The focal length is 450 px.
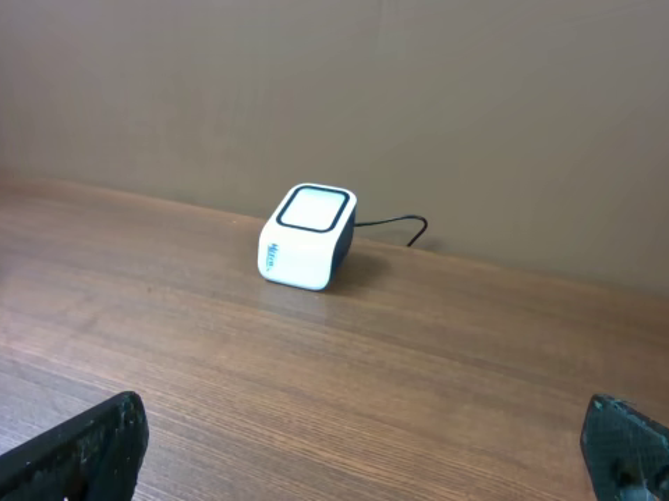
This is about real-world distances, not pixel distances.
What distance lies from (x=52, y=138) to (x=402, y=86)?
0.628m

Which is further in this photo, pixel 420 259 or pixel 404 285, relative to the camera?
pixel 420 259

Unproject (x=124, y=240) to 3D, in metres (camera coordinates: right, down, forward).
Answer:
(-0.277, -0.014, 0.619)

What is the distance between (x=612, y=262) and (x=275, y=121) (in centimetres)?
49.7

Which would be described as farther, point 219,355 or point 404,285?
point 404,285

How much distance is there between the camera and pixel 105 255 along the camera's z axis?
1.883 feet

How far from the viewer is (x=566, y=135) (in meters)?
0.524

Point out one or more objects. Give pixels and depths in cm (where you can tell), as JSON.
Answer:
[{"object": "wall", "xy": [481, 112], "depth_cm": 55.0}, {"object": "black cable", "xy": [414, 217]}]

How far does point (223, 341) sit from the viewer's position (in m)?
0.428

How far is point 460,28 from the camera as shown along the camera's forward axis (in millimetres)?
523

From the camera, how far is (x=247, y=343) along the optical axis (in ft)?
1.401

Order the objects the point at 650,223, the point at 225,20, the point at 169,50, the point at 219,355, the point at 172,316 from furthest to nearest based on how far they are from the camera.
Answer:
the point at 169,50
the point at 225,20
the point at 650,223
the point at 172,316
the point at 219,355

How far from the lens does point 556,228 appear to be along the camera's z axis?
56.9 cm

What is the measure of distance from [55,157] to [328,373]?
71.4cm

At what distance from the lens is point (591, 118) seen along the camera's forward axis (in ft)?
1.667

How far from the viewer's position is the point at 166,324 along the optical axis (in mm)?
447

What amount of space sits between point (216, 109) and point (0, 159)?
1.606ft

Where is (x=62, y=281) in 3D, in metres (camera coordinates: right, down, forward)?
(-0.297, 0.034, 0.514)
